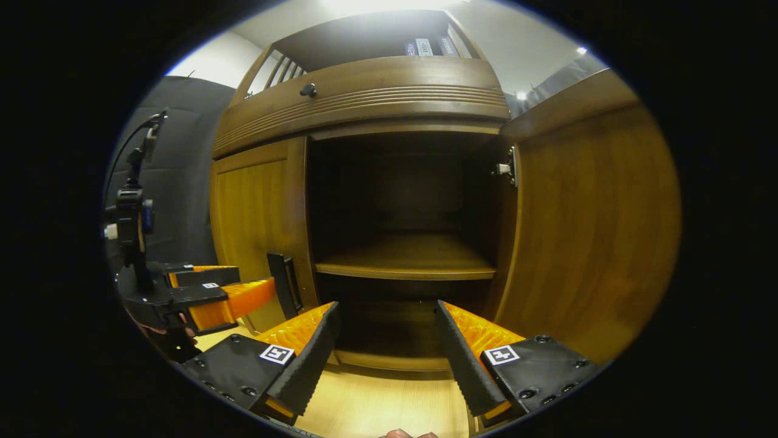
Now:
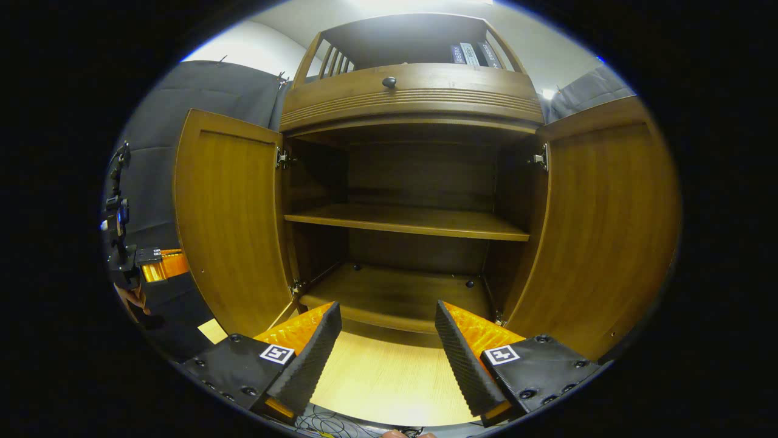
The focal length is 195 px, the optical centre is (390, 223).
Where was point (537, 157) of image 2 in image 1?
[502, 167]
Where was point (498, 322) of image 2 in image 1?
hidden
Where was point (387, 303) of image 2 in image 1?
[344, 339]
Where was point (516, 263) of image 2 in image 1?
[482, 304]
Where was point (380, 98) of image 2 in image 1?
[300, 112]
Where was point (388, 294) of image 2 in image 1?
[346, 328]
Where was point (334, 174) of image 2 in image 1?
hidden
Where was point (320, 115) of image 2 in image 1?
[245, 138]
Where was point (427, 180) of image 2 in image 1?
[382, 200]
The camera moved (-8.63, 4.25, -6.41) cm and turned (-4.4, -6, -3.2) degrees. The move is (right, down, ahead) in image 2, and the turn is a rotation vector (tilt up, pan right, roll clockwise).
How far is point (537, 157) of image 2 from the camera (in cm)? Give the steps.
In image 1: (502, 167)
Lens distortion: too large to triangulate
Depth: about 24.0 cm
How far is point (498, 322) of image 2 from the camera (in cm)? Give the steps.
In image 1: hidden, so can't triangulate
Depth: about 33.5 cm
